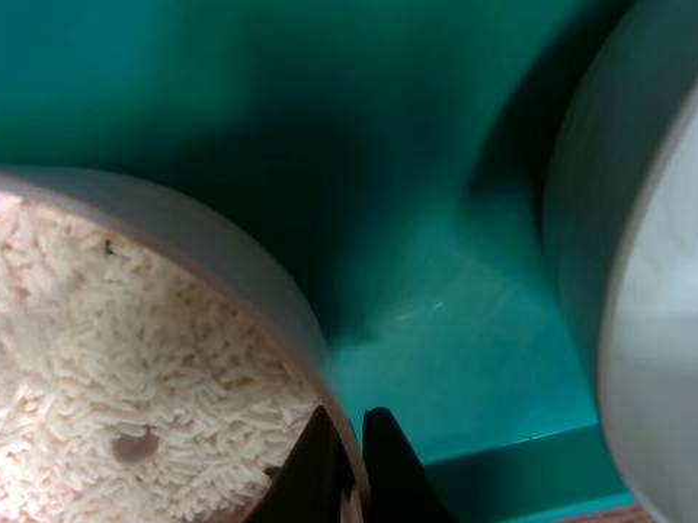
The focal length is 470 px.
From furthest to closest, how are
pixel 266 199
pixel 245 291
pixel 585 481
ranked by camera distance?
pixel 585 481 → pixel 266 199 → pixel 245 291

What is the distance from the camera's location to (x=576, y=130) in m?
0.080

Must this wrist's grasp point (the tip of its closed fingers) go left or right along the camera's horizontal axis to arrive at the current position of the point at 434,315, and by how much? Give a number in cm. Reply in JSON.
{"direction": "right", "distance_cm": 1.9}

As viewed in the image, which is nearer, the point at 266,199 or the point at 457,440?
the point at 266,199

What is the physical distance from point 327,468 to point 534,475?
0.080 metres

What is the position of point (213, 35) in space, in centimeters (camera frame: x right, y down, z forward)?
(-2.4, -3.9, 8.2)

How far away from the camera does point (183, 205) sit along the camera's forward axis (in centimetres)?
8.7

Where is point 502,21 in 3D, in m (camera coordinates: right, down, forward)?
(0.027, -0.043, 0.083)

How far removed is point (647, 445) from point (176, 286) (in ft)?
0.300

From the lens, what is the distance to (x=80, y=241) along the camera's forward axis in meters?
0.092

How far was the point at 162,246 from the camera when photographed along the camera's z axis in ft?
0.221

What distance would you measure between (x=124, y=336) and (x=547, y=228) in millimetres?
89

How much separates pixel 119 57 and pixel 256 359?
63mm

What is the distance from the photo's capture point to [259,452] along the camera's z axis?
0.106 meters

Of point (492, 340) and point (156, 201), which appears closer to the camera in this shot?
point (156, 201)

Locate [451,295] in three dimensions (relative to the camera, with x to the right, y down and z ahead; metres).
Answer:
(0.023, 0.008, 0.106)

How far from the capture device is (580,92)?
0.085 m

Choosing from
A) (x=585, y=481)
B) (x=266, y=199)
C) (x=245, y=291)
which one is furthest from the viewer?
(x=585, y=481)

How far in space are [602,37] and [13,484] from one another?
0.153 meters

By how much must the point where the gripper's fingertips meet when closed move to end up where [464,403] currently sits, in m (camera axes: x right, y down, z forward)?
(0.029, 0.002, 0.024)

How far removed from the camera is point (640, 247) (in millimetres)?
98

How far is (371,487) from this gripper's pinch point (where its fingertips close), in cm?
2.9

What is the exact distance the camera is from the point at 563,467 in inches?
4.79

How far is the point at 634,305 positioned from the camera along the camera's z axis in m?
0.103

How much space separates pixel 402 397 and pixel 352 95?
7.2 centimetres

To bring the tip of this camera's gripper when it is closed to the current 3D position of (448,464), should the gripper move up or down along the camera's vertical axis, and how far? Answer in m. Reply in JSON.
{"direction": "down", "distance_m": 0.021}

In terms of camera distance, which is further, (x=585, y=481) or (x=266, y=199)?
(x=585, y=481)
